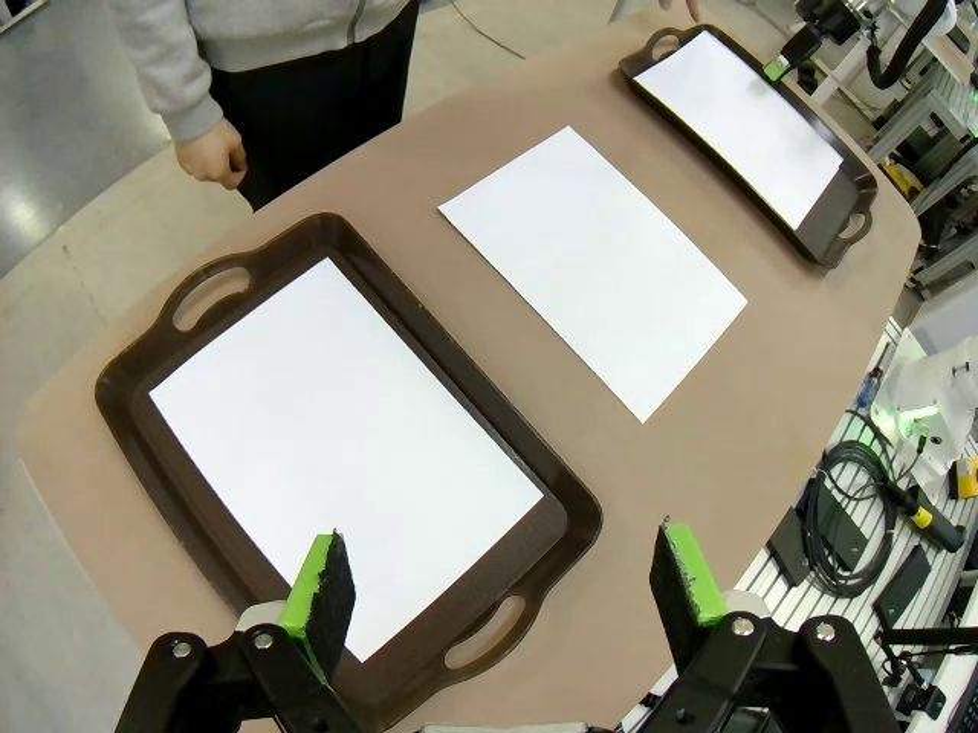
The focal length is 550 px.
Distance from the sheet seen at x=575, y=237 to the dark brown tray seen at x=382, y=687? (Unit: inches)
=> 18.5 in
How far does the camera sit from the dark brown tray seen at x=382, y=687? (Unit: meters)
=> 0.400 m
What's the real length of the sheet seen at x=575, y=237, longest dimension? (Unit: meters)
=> 0.292 m
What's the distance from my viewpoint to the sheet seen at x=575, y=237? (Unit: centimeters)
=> 56.5 cm
